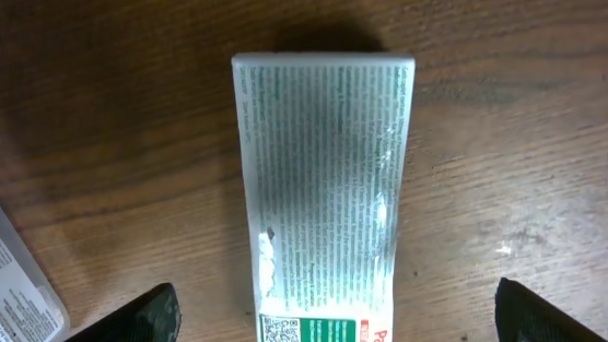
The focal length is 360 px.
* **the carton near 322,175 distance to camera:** 11 centimetres
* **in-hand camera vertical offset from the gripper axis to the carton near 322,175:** Up 3 centimetres
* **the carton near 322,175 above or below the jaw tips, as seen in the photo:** Above
